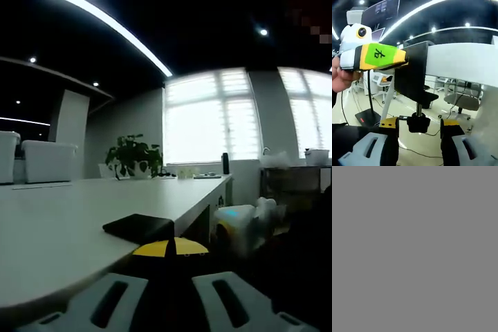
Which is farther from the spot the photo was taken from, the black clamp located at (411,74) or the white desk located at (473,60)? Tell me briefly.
The black clamp, I'd say.

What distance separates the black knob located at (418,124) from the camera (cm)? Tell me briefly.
Approximately 9.9 cm.

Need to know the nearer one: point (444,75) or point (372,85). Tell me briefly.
The closer one is point (444,75).

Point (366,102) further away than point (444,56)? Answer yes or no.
yes

